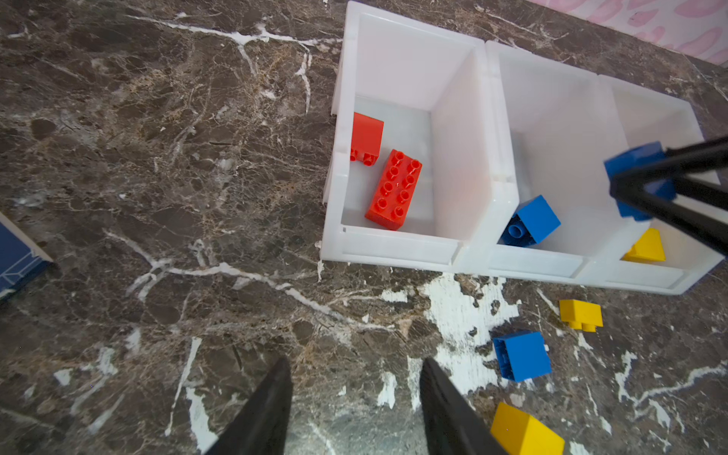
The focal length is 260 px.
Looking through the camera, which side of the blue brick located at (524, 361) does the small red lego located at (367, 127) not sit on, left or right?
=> Right.
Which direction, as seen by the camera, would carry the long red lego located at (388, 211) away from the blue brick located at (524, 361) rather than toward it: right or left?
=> Left.
